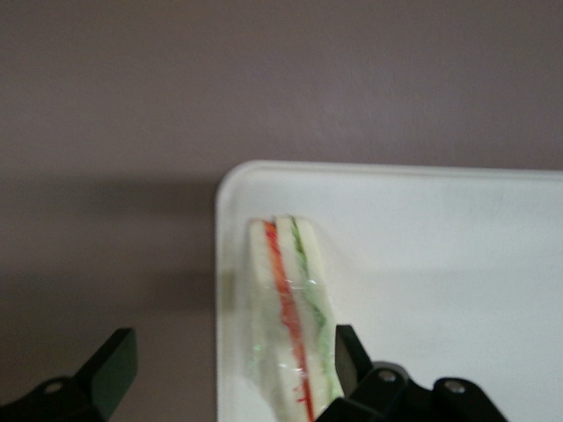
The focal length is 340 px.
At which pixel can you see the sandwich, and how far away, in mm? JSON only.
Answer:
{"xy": [290, 308], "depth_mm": 232}

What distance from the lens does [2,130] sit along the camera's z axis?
10.24 inches

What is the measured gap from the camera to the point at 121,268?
0.927ft

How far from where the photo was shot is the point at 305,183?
0.274 m

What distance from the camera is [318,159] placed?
0.274 m

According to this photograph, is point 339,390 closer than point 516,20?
Yes

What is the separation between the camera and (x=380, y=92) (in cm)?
26.8

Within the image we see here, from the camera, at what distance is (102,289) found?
0.285 meters

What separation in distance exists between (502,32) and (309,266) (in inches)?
9.29

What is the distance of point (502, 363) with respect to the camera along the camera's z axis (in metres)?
0.311

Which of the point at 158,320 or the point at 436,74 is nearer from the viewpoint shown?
the point at 436,74

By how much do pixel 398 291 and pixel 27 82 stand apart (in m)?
0.337

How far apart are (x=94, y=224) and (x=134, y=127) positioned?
0.085 metres

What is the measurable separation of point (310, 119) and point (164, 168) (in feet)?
0.398

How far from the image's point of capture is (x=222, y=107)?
0.265 m

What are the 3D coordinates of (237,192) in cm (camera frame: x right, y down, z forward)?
(-3.7, -1.8, 27.3)

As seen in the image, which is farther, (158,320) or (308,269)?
(158,320)

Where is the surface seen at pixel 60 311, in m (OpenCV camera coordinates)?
(-0.189, 0.081, 0.286)
